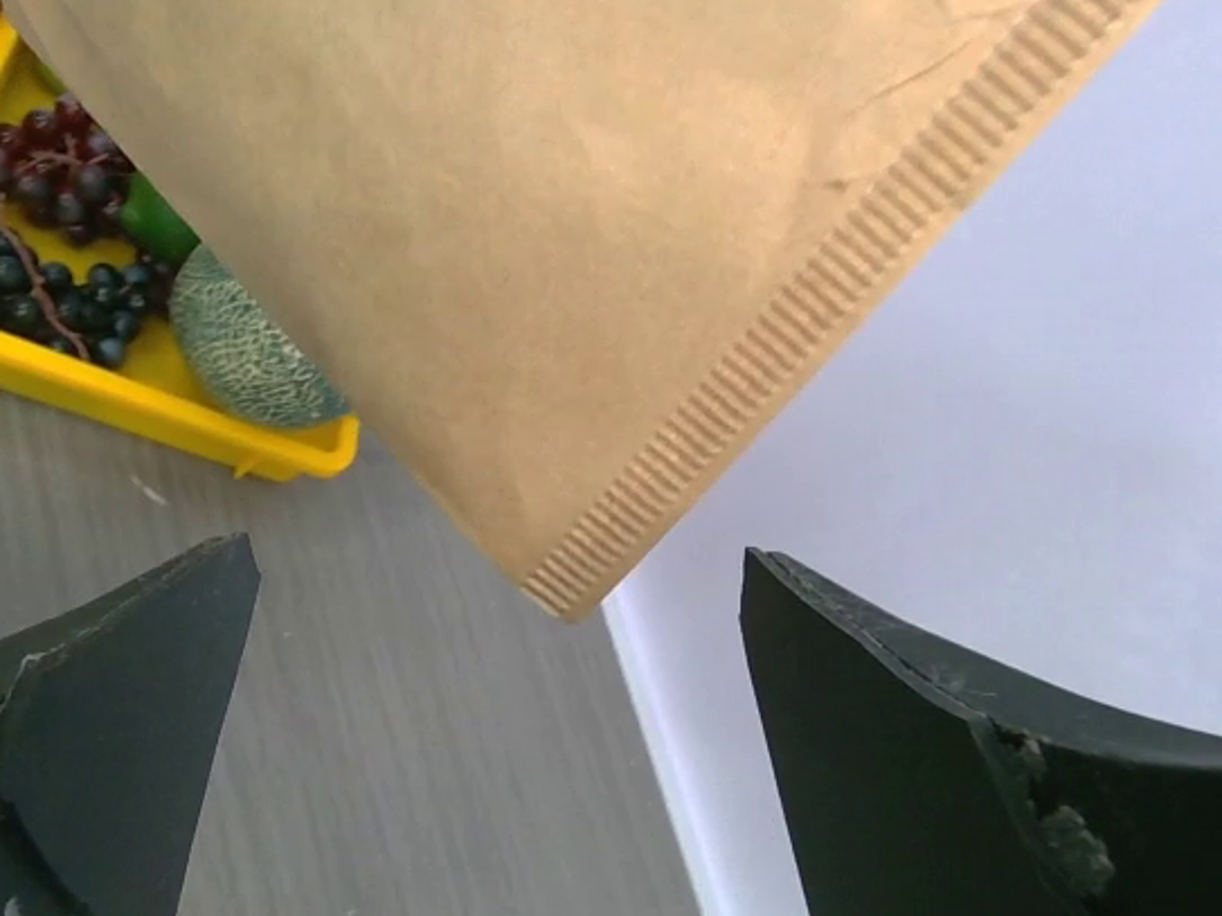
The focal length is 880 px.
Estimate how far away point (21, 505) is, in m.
0.445
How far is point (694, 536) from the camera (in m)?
0.657
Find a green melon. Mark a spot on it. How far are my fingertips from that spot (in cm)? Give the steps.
Where the fingertips would meet: pixel (491, 566), depth ≈ 14.9 cm
Green melon: pixel (246, 361), depth ≈ 42.8 cm
Ahead = object depth - fingertip depth = 42.8 - 14.9 = 27.9 cm
Right of the fingertips ≈ -12.4 cm
Down from the fingertips ≈ -6.6 cm
Total distance = √(ahead² + right² + down²) = √(27.9² + (-12.4)² + (-6.6)²) = 31.2 cm
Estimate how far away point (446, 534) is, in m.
0.614
